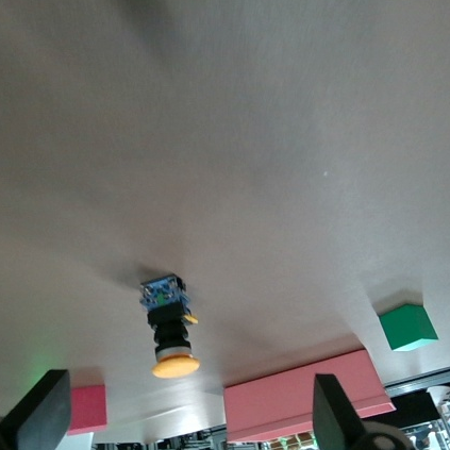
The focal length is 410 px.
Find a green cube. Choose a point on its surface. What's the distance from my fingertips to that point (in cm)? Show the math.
Where the fingertips would meet: at (192, 395), depth ≈ 16.4 cm
Green cube: at (407, 326), depth ≈ 55.9 cm
Forward = object depth − fingertip depth = 55.9 − 16.4 = 39.5 cm
Right of the fingertips ≈ 26.9 cm
Down from the fingertips ≈ 5.6 cm
Straight-line distance = √(forward² + right² + down²) = √(39.5² + 26.9² + 5.6²) = 48.1 cm
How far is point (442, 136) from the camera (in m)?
0.250
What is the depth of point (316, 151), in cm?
24.0
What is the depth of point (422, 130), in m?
0.241
